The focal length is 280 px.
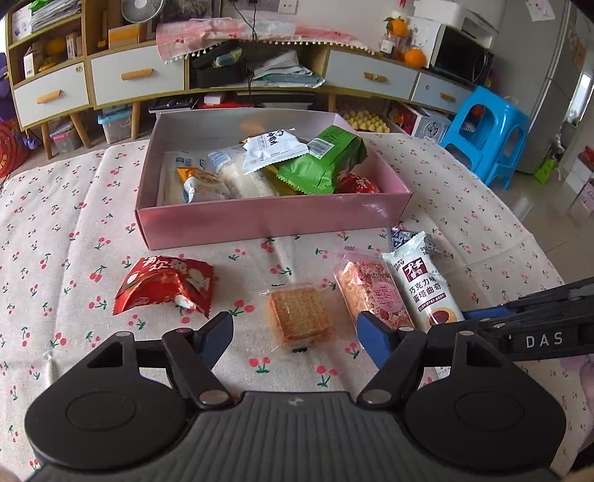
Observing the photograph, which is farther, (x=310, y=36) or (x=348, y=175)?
(x=310, y=36)

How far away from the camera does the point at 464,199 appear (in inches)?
13.93

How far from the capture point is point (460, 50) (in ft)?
2.902

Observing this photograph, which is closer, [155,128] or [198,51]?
[155,128]

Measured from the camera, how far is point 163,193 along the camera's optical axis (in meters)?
0.219

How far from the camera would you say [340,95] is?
1229mm

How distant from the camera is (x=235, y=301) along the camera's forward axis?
192 mm

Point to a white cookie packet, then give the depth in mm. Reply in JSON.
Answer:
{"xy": [423, 282], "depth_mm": 196}

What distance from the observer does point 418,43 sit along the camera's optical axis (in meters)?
0.931

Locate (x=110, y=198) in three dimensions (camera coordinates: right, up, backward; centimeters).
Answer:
(-19.5, 5.7, -24.2)

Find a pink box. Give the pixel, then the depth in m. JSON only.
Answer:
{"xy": [275, 223], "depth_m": 0.228}

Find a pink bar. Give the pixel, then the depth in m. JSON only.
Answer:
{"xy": [371, 293], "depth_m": 0.189}

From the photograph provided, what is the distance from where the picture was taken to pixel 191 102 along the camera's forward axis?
0.885 m

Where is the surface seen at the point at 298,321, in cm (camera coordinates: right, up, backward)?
(0.2, -4.3, -16.8)

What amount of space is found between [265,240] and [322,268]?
2.12 inches

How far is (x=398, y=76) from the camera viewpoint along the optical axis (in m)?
1.002

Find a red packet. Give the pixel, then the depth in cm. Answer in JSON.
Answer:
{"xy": [163, 286], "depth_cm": 16.5}

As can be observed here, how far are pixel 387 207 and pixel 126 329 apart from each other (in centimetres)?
24.7

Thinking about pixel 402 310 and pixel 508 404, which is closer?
pixel 508 404

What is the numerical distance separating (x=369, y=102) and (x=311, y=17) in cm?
60.0

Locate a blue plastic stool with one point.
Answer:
(486, 137)

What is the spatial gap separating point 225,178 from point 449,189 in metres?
0.320

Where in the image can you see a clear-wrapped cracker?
[301,319]
